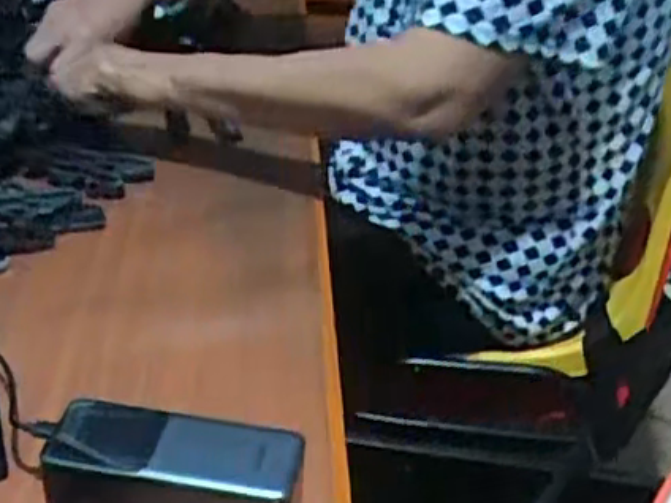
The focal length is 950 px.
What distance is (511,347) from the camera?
38.73 inches

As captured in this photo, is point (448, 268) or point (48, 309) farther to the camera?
point (448, 268)

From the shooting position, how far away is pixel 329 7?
1648 millimetres

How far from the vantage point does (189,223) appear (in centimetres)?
79.0

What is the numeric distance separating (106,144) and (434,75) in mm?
305

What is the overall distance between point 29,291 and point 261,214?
0.730 ft

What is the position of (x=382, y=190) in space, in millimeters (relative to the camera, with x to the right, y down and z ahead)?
(47, -61, 983)

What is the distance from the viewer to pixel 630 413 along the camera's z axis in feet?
3.381

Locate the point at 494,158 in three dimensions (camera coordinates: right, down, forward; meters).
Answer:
(0.146, -0.084, 0.892)

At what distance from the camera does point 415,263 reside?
3.096 ft

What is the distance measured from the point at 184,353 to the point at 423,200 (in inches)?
14.92

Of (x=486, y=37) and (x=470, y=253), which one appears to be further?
(x=470, y=253)

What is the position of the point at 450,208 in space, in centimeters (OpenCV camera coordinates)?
(11.1, -4.1, 93.8)

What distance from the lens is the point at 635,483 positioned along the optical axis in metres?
1.051

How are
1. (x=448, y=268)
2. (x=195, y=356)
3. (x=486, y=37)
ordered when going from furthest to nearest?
(x=448, y=268), (x=486, y=37), (x=195, y=356)

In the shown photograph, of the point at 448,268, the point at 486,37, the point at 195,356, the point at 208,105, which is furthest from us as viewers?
the point at 448,268

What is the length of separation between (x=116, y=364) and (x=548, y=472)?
1.904ft

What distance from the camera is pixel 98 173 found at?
0.831m

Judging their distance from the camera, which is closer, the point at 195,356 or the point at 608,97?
the point at 195,356

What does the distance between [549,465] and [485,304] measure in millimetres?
217

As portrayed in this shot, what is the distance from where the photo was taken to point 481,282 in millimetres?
943

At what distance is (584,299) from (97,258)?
535 mm

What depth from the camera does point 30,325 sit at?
0.635 metres
